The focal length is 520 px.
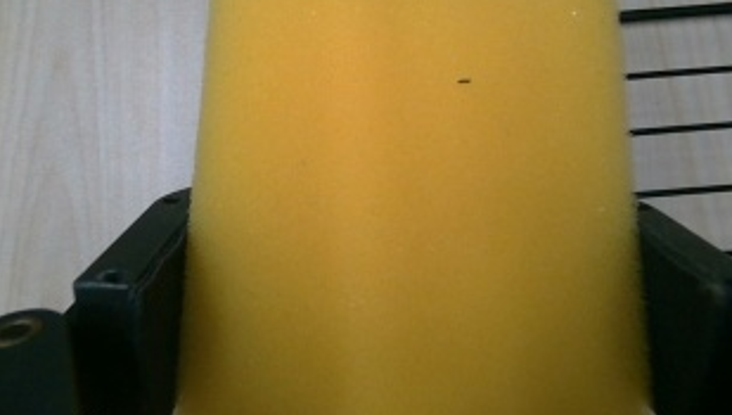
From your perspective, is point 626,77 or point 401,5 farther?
point 626,77

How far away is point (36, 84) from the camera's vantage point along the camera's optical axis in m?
0.182

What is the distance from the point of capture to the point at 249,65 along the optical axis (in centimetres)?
7.9

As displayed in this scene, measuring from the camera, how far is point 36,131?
179 millimetres

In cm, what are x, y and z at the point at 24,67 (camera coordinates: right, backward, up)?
(-12.7, -18.3, 5.2)

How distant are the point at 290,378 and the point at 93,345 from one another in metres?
0.026

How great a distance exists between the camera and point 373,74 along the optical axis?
7.9 cm

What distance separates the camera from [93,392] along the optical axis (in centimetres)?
6.7

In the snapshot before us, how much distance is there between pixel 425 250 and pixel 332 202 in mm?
15

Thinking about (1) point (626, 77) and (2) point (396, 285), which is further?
(1) point (626, 77)

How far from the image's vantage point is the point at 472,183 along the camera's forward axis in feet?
0.254

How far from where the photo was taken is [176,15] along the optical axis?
18.9cm

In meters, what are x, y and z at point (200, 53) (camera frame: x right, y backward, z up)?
(-0.062, -0.187, 0.058)

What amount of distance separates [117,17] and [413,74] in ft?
0.518

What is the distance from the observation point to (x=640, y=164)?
7.19 inches

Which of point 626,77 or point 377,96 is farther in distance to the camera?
point 626,77

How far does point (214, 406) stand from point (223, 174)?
33mm

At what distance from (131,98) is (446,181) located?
14.8cm

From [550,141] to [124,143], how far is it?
15.3 centimetres

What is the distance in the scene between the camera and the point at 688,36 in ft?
0.628

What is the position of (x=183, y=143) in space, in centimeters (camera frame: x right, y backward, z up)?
(-6.5, -18.0, 2.3)
